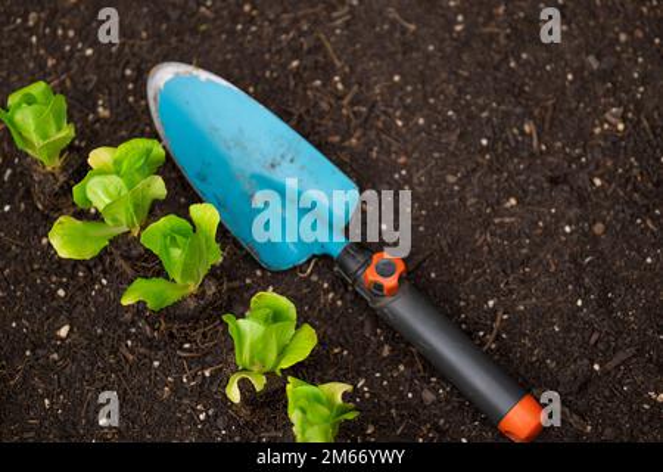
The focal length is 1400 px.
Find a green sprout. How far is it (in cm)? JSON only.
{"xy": [112, 198], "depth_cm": 88.8}
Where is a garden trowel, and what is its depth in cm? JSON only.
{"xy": [280, 183], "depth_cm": 96.2}
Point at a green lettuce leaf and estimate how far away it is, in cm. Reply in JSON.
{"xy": [270, 335], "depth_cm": 86.0}
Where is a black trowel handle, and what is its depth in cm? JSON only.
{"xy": [441, 341], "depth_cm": 90.9}
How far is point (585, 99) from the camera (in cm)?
101.2
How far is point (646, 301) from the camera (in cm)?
95.9
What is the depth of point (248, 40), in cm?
103.2
